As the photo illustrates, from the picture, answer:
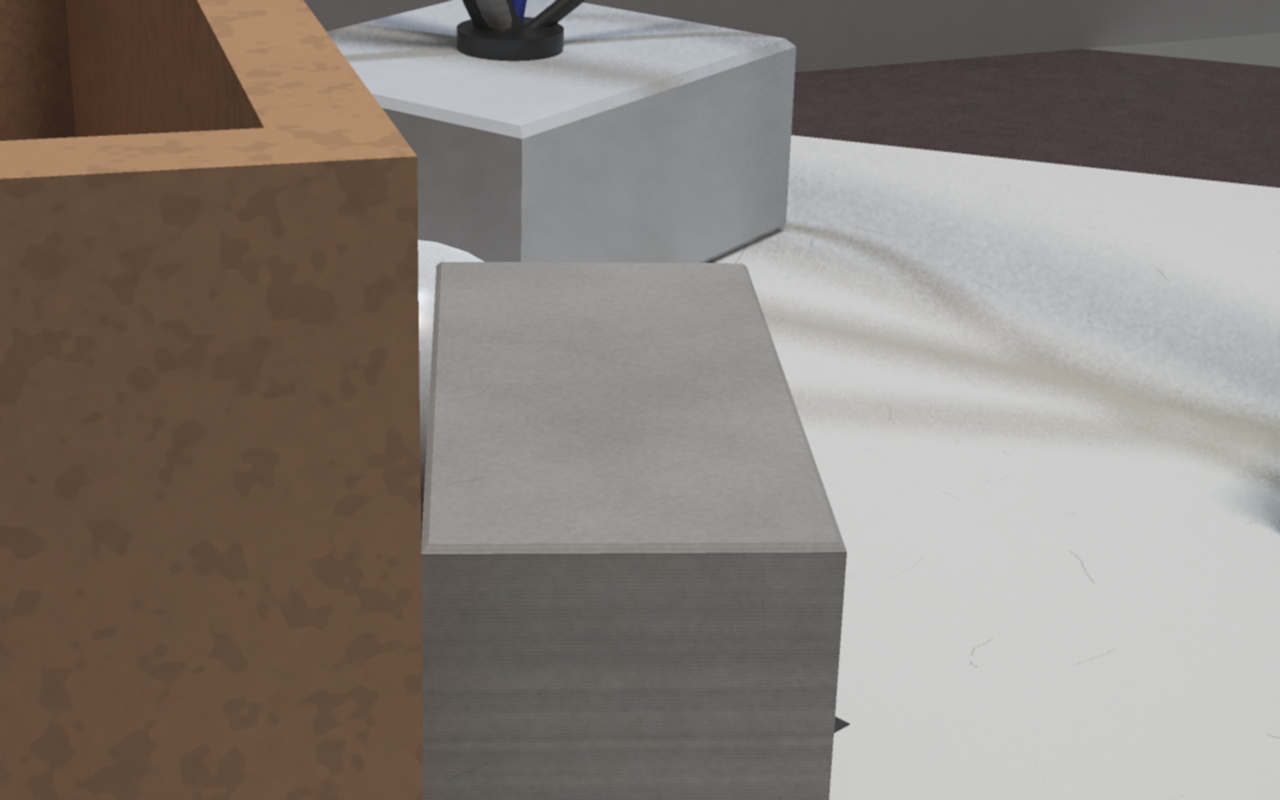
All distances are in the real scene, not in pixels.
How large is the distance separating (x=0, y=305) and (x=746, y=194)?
0.372 m

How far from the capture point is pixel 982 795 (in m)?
0.313

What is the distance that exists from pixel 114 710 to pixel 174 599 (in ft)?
0.038

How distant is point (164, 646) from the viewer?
18.8 cm

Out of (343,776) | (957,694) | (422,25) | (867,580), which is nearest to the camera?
(343,776)

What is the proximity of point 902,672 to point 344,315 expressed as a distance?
0.184 metres

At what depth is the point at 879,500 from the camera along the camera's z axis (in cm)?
40.6

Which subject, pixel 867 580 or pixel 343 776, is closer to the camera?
pixel 343 776

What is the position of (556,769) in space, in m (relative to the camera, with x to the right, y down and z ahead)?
(-0.009, 0.042, 0.249)

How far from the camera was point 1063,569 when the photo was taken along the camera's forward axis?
381 millimetres

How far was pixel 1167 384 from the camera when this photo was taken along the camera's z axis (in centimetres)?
46.4

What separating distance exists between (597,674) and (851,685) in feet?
0.345

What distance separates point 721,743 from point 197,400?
9.1cm

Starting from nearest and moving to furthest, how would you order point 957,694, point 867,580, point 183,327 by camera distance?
point 183,327
point 957,694
point 867,580

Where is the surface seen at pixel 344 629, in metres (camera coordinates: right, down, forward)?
(-0.026, 0.020, 0.192)

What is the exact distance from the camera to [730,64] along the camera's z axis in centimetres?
51.5

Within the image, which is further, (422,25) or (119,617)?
(422,25)

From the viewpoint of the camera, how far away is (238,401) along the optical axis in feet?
0.596

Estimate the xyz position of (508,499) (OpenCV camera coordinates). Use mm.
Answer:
(-15, 11, 249)

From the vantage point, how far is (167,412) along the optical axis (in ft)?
0.591

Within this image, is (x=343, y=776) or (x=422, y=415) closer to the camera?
(x=343, y=776)

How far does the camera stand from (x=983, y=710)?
0.336 metres
